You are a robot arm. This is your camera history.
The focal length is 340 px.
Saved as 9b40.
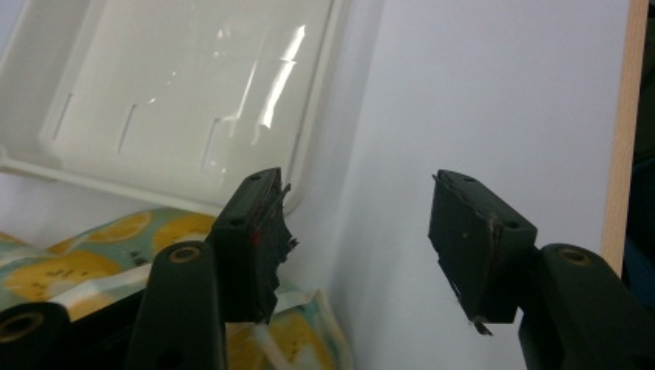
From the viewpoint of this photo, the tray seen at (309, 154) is 205 millimeters away.
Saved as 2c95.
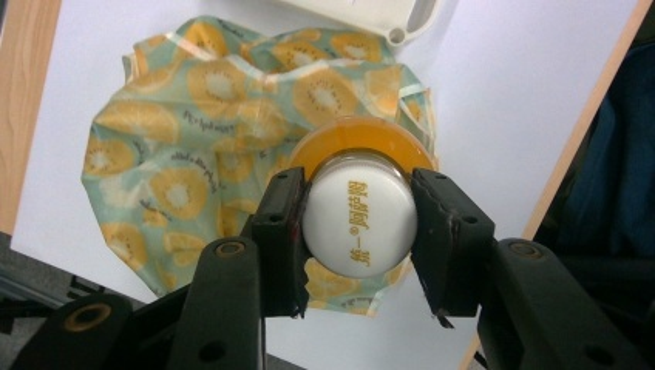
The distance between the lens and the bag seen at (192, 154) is 267 millimeters.
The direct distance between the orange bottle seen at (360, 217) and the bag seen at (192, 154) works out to 214 millimeters.
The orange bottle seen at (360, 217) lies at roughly 91 millimeters from the camera.
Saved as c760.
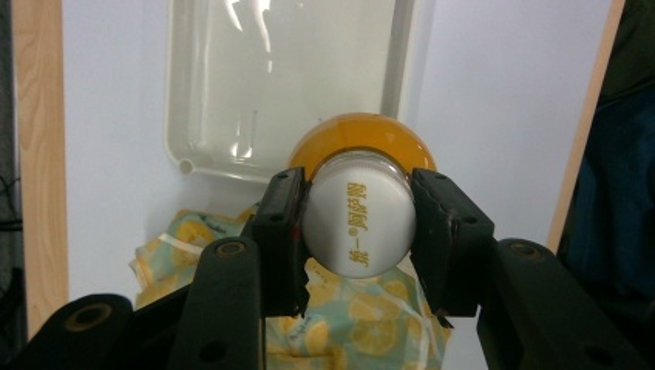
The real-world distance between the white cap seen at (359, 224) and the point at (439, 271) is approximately 24 millimeters.
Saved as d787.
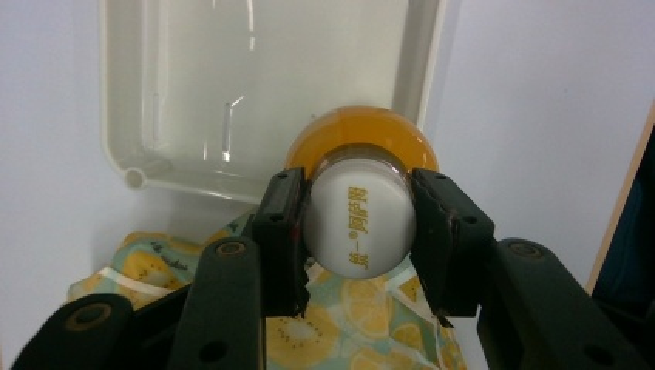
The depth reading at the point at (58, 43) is 246 millimeters.
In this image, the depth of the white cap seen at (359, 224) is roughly 91 millimeters.
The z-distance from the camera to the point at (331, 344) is 203 millimeters.
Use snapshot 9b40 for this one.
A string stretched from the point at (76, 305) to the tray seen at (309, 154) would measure 133 millimeters.
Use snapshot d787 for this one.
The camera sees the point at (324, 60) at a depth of 232 millimeters.
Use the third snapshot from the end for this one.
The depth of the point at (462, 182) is 318 millimeters.
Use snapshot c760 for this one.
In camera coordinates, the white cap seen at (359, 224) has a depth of 91 millimeters.
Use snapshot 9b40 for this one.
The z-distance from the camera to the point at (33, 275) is 144 millimeters.
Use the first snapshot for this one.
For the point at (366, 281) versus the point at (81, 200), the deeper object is the point at (81, 200).
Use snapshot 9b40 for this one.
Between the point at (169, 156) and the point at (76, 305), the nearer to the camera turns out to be the point at (76, 305).
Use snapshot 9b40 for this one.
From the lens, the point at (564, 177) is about 182 millimeters away.
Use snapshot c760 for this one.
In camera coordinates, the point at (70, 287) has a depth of 386 millimeters.
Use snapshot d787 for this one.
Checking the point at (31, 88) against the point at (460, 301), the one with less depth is the point at (460, 301).
